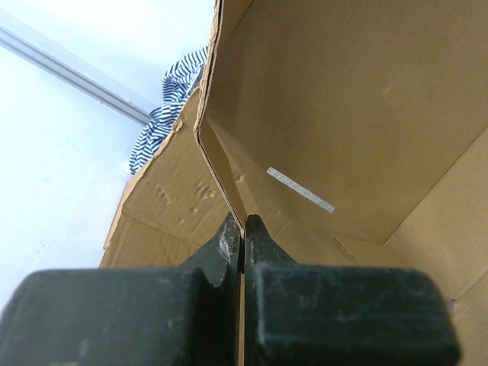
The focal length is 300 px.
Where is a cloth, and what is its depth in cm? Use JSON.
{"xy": [181, 78], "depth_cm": 66.4}
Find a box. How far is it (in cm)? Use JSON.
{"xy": [334, 121], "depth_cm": 17.8}
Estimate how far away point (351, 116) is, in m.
0.180
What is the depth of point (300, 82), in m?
0.162
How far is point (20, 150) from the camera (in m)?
0.613
